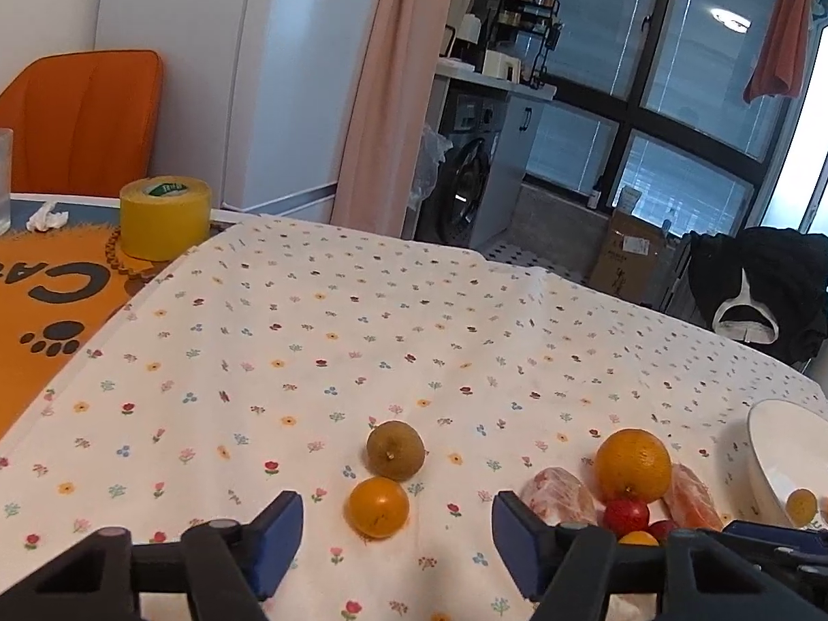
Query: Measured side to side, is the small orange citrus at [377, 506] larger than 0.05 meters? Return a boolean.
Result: false
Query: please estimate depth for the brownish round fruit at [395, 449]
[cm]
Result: Roughly 22.9 centimeters.
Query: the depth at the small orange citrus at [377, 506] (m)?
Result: It's about 0.202 meters away.
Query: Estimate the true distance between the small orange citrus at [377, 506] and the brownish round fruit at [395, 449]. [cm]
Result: Approximately 3.4 centimeters.
